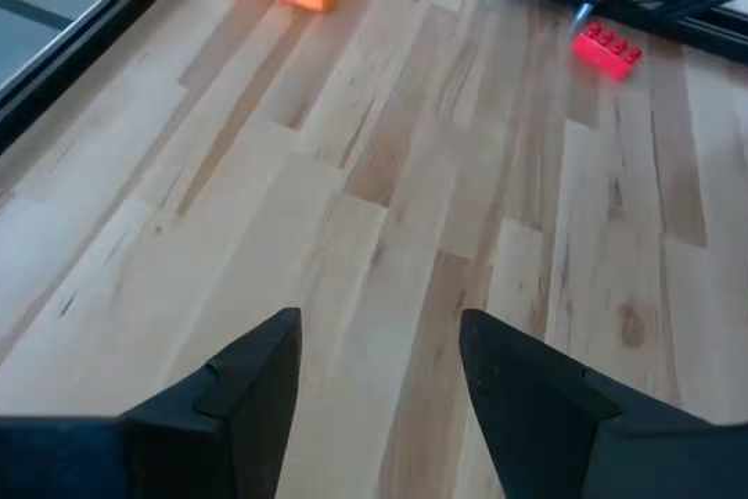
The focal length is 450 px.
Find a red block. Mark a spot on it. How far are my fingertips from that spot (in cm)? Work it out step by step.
Where the fingertips would meet: at (389, 332), depth ≈ 11.0 cm
Red block: at (604, 50), depth ≈ 46.6 cm
Forward = object depth - fingertip depth = 46.6 - 11.0 = 35.6 cm
Right of the fingertips ≈ 25.9 cm
Down from the fingertips ≈ -23.2 cm
Straight-line distance = √(forward² + right² + down²) = √(35.6² + 25.9² + (-23.2)²) = 49.8 cm
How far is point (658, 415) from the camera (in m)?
0.060
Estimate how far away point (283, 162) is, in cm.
35.1
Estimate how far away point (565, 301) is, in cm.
32.7
